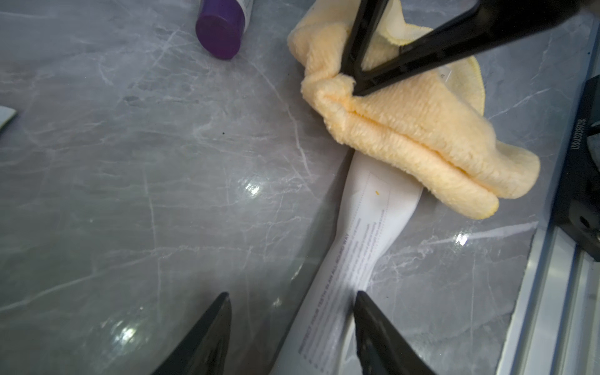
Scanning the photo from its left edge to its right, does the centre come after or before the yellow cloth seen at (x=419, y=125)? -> before
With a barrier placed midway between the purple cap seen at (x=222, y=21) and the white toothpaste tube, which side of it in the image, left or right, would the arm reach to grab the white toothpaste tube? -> right
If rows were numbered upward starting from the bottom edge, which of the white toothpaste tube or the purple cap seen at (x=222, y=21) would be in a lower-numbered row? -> the white toothpaste tube
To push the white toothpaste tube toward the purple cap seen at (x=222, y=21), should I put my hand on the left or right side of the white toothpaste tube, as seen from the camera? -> right
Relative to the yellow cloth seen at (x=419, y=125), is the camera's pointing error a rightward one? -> no
